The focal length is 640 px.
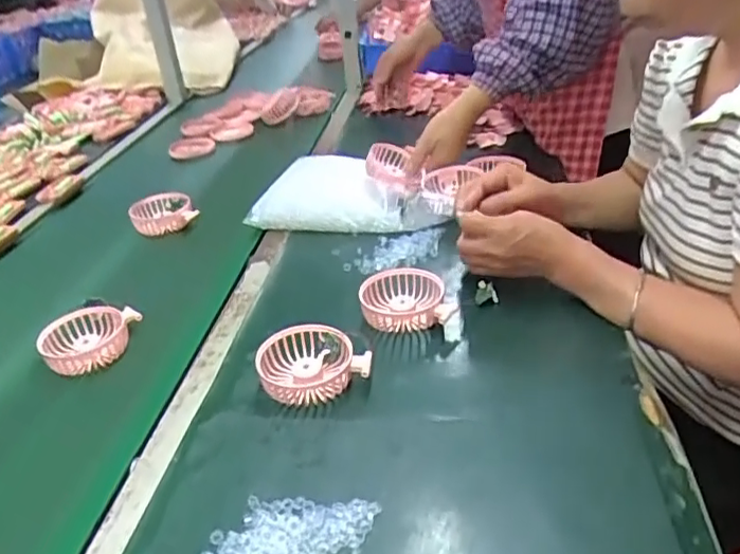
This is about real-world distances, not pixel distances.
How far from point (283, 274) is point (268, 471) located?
1.061 ft

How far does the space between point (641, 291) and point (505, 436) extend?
20.7 cm

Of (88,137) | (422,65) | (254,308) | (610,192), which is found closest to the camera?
(254,308)

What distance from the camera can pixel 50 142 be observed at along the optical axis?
127.4 cm

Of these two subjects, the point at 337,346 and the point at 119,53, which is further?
the point at 119,53

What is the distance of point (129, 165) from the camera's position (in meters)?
1.25

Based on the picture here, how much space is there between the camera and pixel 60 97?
154.5 centimetres

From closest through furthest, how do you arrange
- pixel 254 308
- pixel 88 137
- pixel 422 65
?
1. pixel 254 308
2. pixel 88 137
3. pixel 422 65

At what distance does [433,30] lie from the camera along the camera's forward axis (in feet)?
3.73

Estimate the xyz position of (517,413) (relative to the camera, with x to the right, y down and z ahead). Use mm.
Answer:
(130, 121, 564)

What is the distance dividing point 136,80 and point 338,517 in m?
1.42

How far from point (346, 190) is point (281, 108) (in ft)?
1.75

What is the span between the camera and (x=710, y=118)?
0.59m

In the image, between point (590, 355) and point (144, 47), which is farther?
point (144, 47)

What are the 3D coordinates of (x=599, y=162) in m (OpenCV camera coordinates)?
(0.374, -0.187, 1.041)

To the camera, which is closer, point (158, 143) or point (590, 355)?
point (590, 355)

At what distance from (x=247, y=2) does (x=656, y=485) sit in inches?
83.34

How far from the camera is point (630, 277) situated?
630mm

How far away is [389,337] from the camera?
66.2 cm

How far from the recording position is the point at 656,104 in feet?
2.60

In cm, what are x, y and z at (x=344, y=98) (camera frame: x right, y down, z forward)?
(-5.9, -41.6, 148.8)

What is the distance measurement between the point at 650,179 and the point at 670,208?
0.09 meters

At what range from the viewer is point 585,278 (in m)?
0.65
